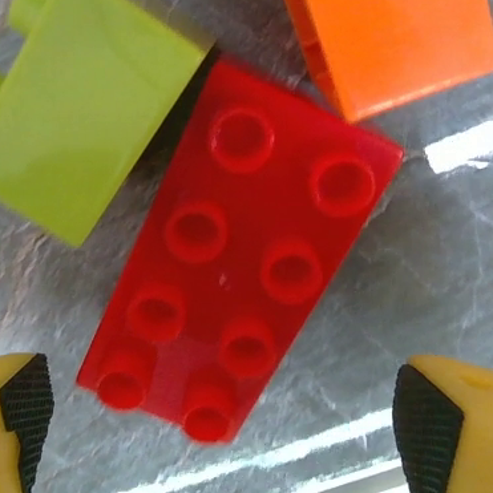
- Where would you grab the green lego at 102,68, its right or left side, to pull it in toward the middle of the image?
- Right.
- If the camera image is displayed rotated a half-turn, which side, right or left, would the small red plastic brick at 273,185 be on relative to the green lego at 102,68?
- Left.
